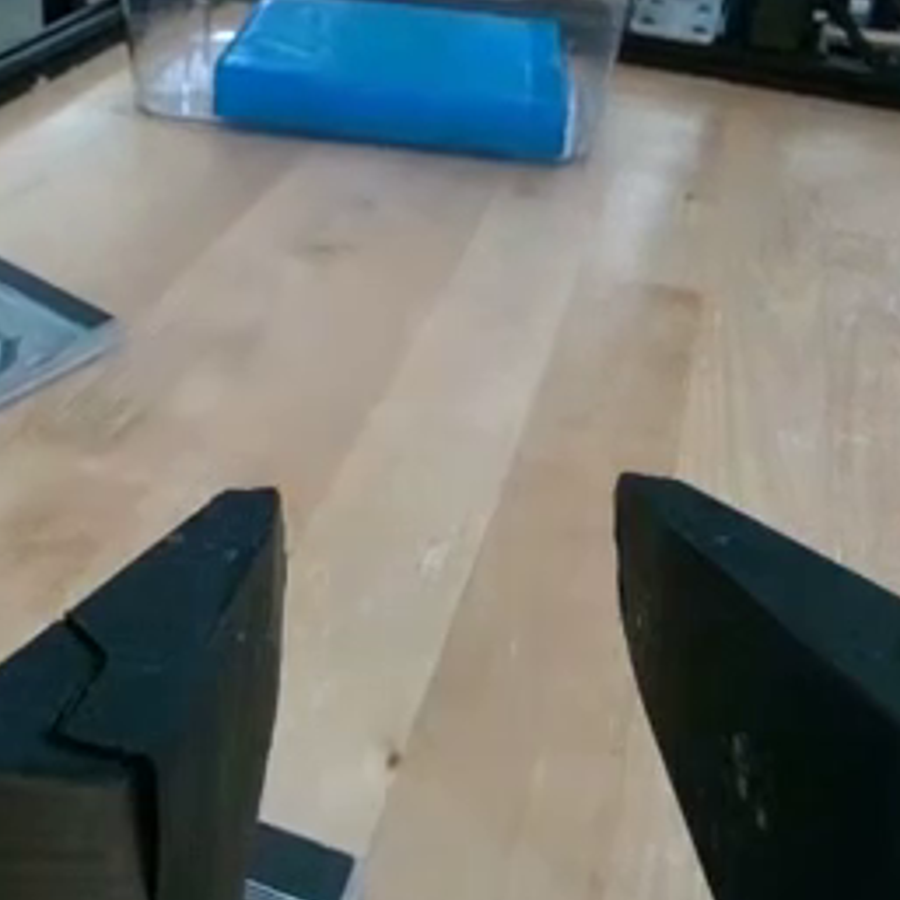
depth of the blue case at (x=379, y=71) - 21.3 in
the blue case at (x=379, y=71) longest dimension - 6.6 in
